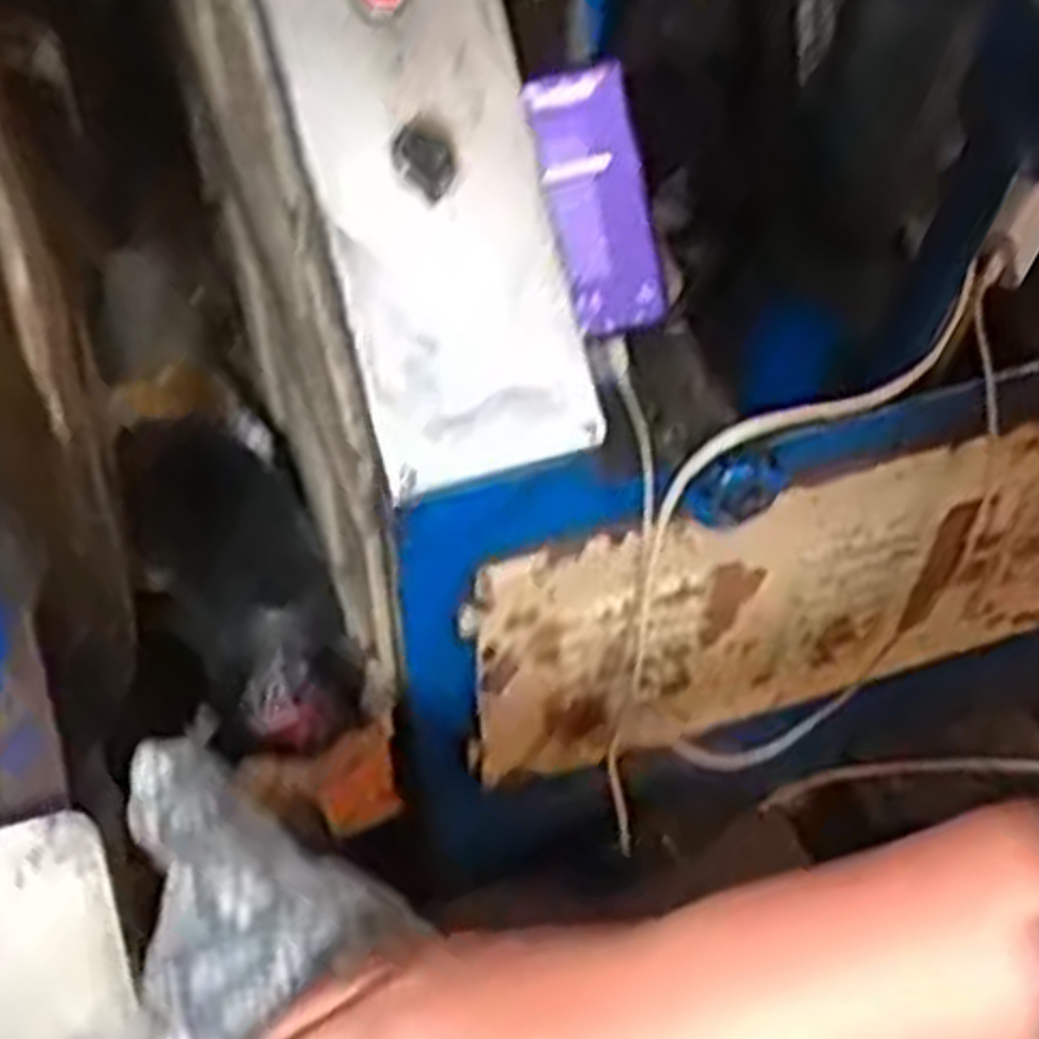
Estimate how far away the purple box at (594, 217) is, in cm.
87.5
